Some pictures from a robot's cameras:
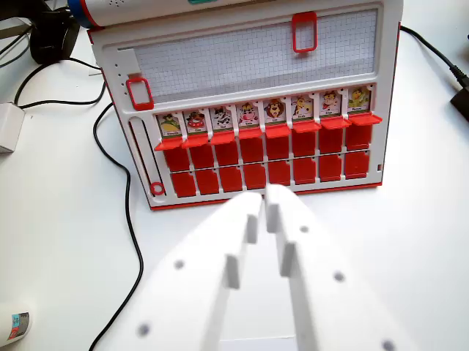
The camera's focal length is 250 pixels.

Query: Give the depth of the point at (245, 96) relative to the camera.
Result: 27.8 centimeters.
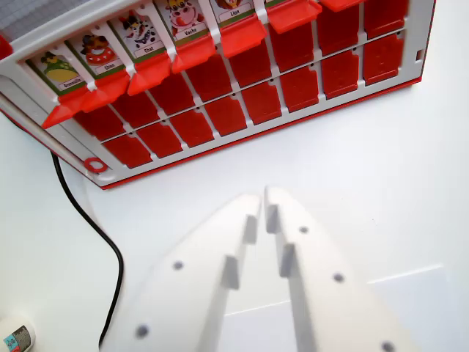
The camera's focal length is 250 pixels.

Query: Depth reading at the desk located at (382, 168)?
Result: 22.4 centimeters.
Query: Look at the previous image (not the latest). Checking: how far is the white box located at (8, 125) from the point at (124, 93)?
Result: 28.9 centimeters.
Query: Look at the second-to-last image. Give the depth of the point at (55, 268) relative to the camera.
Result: 33.6 centimeters.
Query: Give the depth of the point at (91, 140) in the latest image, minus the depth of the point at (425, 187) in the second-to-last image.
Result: -11.4 centimeters.
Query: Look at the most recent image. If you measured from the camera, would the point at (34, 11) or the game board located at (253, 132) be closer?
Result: The point at (34, 11).
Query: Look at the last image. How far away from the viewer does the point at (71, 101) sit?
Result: 17.8 centimeters.
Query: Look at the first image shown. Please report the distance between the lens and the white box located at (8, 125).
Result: 41.8 centimeters.
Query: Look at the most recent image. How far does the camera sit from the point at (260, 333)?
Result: 24.5 centimeters.
